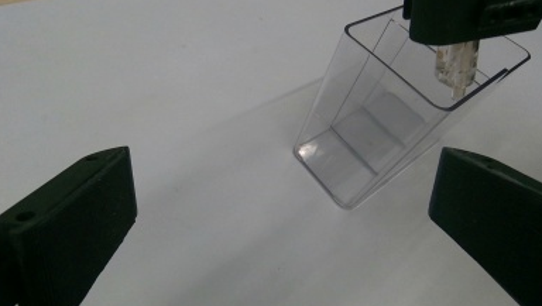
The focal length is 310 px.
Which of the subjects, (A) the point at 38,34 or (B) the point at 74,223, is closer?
(B) the point at 74,223

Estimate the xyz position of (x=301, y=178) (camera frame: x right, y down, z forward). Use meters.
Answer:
(0.021, 0.018, 0.217)

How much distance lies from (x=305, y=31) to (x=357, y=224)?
0.665 feet

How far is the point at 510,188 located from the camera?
0.071 metres

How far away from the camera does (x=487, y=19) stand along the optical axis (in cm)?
10.7

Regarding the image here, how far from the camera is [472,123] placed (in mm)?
287

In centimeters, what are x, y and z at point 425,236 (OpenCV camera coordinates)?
(10.5, 5.7, 21.0)

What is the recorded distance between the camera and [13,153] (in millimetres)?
186

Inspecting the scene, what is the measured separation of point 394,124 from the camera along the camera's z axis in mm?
149

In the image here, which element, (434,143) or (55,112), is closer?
(55,112)

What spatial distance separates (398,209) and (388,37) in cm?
11.6

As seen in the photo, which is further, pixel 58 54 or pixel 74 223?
pixel 58 54

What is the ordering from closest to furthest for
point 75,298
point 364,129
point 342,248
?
point 75,298, point 364,129, point 342,248

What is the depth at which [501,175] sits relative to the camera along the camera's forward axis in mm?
73

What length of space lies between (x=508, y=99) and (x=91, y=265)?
38.8cm

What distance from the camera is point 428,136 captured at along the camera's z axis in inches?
5.52

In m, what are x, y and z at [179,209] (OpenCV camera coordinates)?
(-0.056, 0.035, 0.187)

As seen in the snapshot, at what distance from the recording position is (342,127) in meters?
0.178

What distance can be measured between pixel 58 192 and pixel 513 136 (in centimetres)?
35.2

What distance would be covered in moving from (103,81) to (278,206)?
0.163 meters

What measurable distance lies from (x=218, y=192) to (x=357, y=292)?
0.104 metres

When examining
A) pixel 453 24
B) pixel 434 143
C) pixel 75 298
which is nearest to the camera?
pixel 75 298

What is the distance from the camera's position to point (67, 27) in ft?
0.828
